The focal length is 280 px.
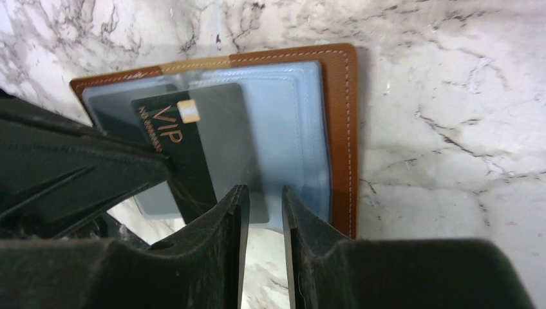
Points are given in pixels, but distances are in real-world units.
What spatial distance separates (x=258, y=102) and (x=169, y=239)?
72 millimetres

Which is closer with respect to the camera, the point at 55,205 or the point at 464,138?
the point at 464,138

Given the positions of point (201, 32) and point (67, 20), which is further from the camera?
point (67, 20)

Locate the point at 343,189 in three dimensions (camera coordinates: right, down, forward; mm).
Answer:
(33, 16, 134)

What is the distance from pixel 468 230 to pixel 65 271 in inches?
5.23

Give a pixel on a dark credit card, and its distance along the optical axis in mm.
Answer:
(183, 138), 142 mm

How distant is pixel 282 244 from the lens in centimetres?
17.7

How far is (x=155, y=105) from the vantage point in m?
0.132

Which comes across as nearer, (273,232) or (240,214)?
(240,214)

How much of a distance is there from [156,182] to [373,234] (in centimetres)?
11.5

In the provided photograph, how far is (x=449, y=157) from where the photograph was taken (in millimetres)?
108

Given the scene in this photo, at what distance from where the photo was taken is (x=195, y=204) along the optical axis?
163 mm

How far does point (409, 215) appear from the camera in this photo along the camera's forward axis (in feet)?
0.410

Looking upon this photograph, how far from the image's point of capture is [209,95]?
0.130m

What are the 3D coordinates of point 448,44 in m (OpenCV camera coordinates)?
(0.061, -0.039, 0.097)

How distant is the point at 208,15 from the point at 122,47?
0.092m

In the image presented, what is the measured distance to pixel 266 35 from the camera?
135 mm

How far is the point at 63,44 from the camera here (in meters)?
0.248
